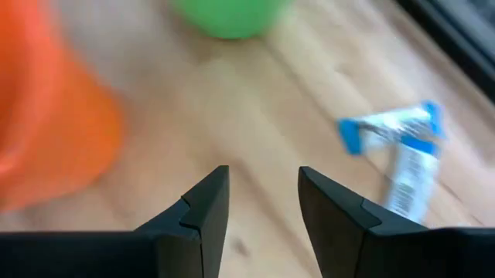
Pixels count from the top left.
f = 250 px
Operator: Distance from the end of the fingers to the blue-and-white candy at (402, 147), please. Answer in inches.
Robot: 7.3
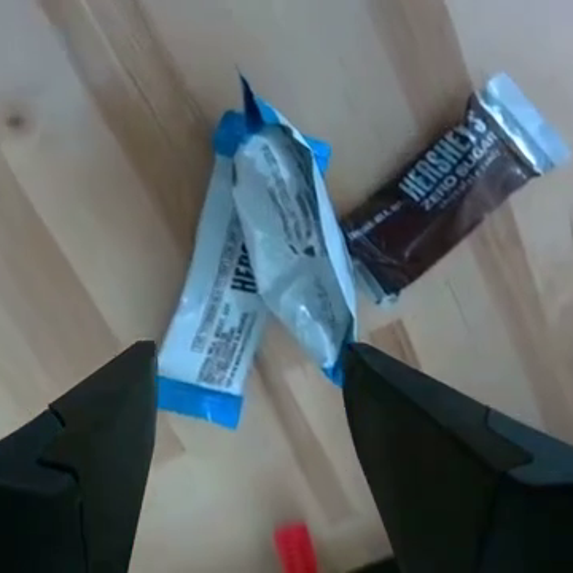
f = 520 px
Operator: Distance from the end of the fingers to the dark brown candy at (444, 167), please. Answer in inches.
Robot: 3.3
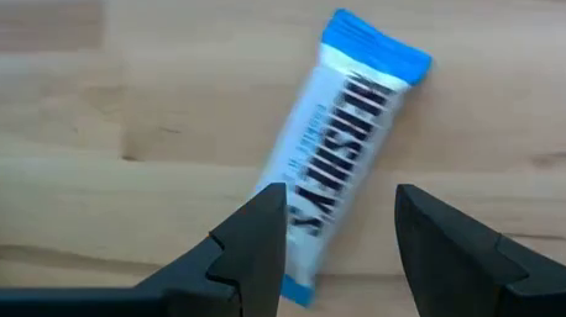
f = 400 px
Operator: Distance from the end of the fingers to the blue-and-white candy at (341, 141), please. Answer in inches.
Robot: 0.9
